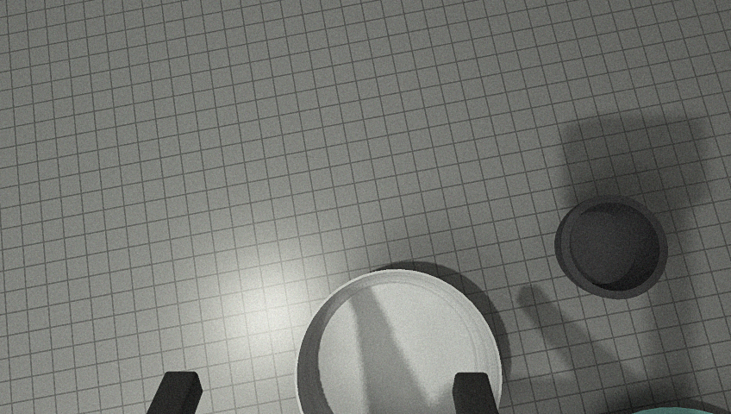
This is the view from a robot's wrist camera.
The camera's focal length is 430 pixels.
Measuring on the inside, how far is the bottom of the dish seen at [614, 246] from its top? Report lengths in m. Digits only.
0.018
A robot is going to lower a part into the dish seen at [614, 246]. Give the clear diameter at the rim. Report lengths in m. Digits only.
0.050
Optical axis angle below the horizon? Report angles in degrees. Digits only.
82
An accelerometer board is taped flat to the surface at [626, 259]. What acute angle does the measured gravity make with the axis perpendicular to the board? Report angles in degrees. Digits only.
0
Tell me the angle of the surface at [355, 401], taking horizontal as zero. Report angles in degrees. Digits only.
0
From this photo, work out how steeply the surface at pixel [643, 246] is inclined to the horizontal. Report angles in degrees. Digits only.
75
